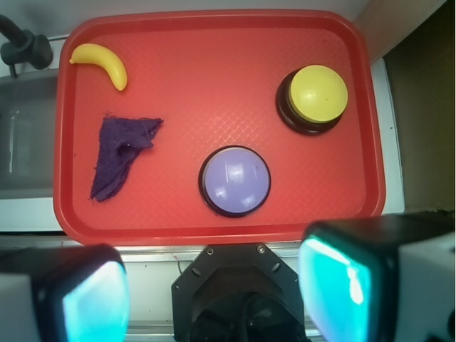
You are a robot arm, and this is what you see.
The real-world width of the blue-purple button at 235,180 is close to 3 inches.
The real-world distance between the yellow button at 317,94 and the pale counter strip at 150,250 is approximately 11 inches.
The straight-line distance between the blue-purple button at 235,180 and the red tray at 214,43 is 8 inches.
Measured in 3D, the distance from the yellow plastic banana at 103,63 to the crumpled dark-purple cloth at 117,153 is 5 inches.
